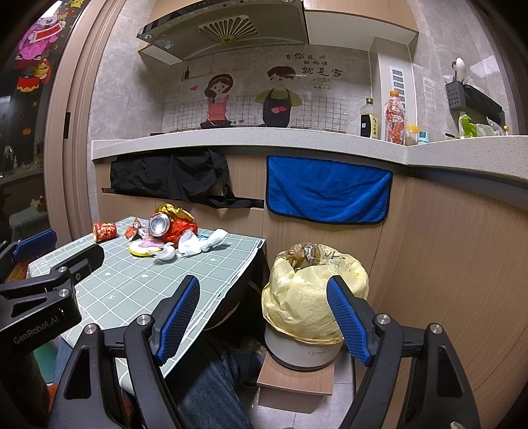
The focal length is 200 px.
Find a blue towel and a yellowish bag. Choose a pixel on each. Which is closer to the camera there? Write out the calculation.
Blue towel: pixel (321, 191), depth ≈ 54.0 cm
Yellowish bag: pixel (296, 307), depth ≈ 37.8 cm
Depths: 37.8 < 54.0
Closer to the camera: yellowish bag
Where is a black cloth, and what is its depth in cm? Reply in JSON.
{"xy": [184, 175], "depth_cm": 64.4}
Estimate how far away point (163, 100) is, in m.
1.16
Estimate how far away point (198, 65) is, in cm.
104.1
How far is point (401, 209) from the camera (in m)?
0.48
